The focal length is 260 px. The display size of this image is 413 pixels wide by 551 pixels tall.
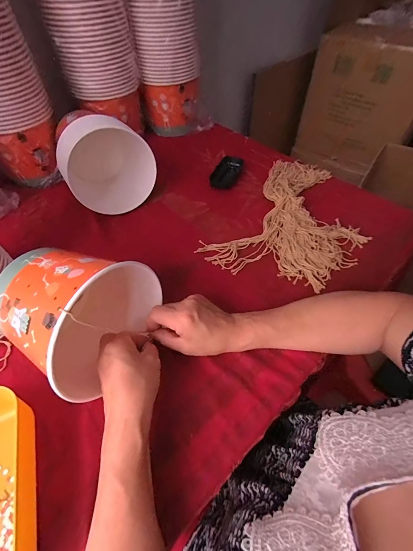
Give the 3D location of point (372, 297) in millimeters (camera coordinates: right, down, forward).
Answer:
(214, 28, 338)

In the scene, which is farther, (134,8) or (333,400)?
(333,400)

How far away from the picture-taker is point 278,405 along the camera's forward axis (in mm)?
329

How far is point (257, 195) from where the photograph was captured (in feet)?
1.904

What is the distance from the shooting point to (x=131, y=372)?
0.275 meters

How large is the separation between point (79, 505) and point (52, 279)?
0.241 metres

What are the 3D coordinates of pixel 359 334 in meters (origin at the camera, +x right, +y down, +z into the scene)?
(0.192, 0.074, 0.329)

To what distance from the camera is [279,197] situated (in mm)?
531

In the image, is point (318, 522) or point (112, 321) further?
point (112, 321)

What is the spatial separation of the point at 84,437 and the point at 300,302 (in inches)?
12.47

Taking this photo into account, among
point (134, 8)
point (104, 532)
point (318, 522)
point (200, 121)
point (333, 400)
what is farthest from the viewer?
point (200, 121)

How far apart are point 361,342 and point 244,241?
251mm

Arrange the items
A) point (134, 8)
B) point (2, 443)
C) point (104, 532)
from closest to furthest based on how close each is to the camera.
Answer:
point (104, 532), point (2, 443), point (134, 8)

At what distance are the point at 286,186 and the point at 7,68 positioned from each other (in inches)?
21.68

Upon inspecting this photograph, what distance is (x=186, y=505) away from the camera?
0.270 m

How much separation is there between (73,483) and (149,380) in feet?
0.463

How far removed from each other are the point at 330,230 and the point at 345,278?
3.76 inches

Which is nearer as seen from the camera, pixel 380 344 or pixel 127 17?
pixel 380 344

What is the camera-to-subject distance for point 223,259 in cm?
46.9

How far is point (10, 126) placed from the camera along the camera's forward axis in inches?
19.86

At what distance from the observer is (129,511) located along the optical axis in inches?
8.74

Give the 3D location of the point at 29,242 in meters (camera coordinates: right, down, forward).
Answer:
(-0.342, -0.064, 0.501)

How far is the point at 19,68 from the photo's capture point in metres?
0.463
